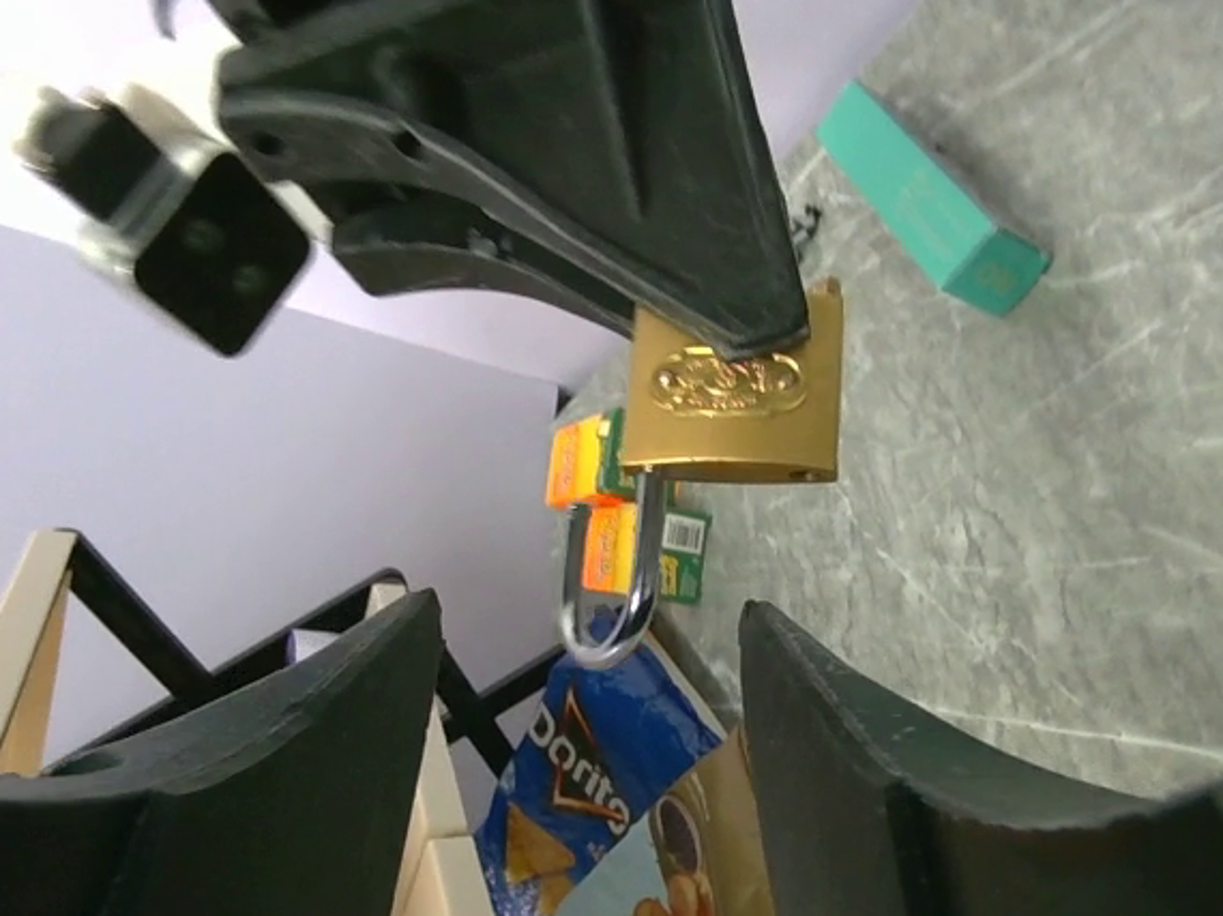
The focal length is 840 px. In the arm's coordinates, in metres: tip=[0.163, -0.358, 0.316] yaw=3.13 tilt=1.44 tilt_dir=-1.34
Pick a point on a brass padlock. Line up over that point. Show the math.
Brass padlock: at (709, 419)
Going straight down, the gripper lands: right of the image
Gap right in the image ≈ 0.029 m, after correcting for the viewing angle (in raw pixels, the point is left of the landing spot)
Gap up in the image ≈ 0.028 m
Image right, in the arm's axes = (cos(yaw), sin(yaw)) = (cos(3.13), sin(3.13)) = (-1.000, 0.012)
Image up, in the arm's axes = (-sin(yaw), cos(yaw)) = (-0.012, -1.000)
Move = gap right * image right + gap up * image up = 0.029 * (-1.000, 0.012) + 0.028 * (-0.012, -1.000) = (-0.029, -0.028) m
Goal = tip + move = (0.163, -0.358) + (-0.029, -0.028) = (0.134, -0.386) m
Length of the move = sqrt((-0.029)^2 + (-0.028)^2) = 0.040 m
Lined up already (within 0.02 m)? 0.040 >= 0.02, so no
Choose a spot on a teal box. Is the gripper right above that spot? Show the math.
Teal box: at (977, 258)
Going straight down, the gripper lands: right of the image
Gap right in the image ≈ -0.073 m
Gap up in the image ≈ 0.244 m
Image right, in the arm's axes = (cos(yaw), sin(yaw)) = (cos(3.13), sin(3.13)) = (-1.000, 0.012)
Image up, in the arm's axes = (-sin(yaw), cos(yaw)) = (-0.012, -1.000)
Move = gap right * image right + gap up * image up = -0.073 * (-1.000, 0.012) + 0.244 * (-0.012, -1.000) = (0.070, -0.245) m
Goal = tip + move = (0.163, -0.358) + (0.070, -0.245) = (0.233, -0.603) m
Length of the move = sqrt(0.070^2 + (-0.245)^2) = 0.255 m
Lined up (within 0.02 m)? 0.255 >= 0.02, so no
